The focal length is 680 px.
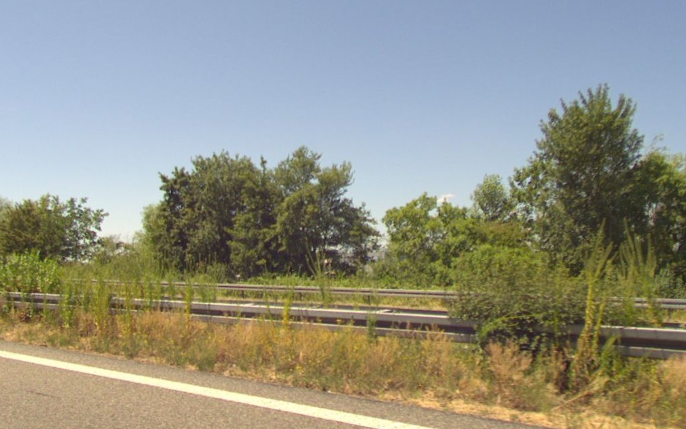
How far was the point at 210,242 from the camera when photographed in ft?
139

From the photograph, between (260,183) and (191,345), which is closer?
(191,345)

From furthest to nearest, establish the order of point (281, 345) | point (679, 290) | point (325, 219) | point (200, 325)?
point (325, 219)
point (679, 290)
point (200, 325)
point (281, 345)

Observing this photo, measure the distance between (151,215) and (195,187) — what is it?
5350mm

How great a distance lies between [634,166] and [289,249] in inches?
705

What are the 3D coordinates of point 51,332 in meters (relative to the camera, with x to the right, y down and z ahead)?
(-5.67, 2.23, 12.62)

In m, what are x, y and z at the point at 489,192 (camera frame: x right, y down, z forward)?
(8.29, -1.18, 40.10)

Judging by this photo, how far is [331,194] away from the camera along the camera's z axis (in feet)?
133

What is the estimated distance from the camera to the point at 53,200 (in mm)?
69508

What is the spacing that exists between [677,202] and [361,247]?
709 inches

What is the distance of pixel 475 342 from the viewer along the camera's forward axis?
789 centimetres

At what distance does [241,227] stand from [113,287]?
2991 centimetres

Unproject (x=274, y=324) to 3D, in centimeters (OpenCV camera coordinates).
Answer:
(-97, 150, 937)

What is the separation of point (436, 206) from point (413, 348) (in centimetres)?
2768

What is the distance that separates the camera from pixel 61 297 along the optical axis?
12580 millimetres

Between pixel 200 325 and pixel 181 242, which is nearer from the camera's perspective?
pixel 200 325

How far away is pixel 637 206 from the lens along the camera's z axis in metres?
29.3

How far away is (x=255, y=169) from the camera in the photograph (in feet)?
144

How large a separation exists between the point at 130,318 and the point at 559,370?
24.0ft

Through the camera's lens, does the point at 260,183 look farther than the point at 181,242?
No

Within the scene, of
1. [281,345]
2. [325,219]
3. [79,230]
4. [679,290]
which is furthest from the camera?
[79,230]

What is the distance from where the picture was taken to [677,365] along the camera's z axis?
299 inches

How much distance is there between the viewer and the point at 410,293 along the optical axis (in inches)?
1155
